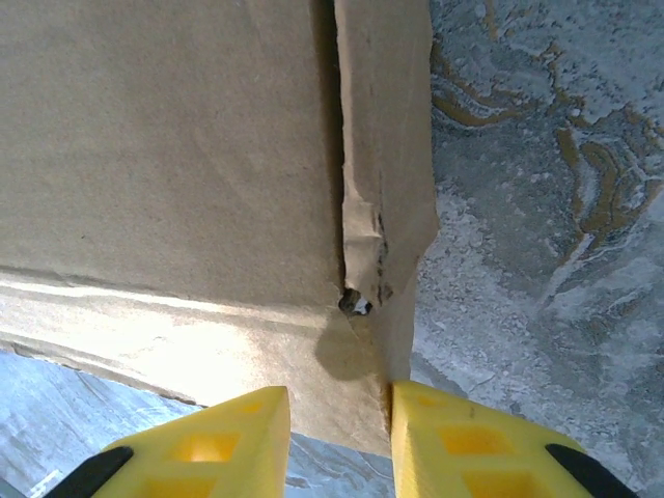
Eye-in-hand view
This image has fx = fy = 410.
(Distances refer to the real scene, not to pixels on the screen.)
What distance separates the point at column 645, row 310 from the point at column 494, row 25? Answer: 8.0 centimeters
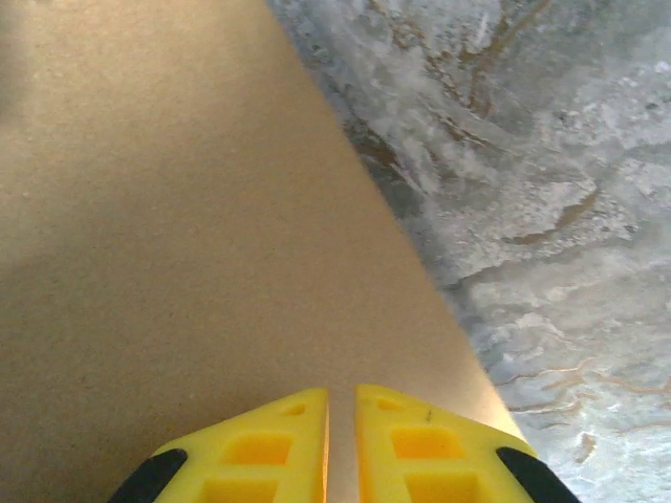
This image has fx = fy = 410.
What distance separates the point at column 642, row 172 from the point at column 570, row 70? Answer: 3.7 centimeters
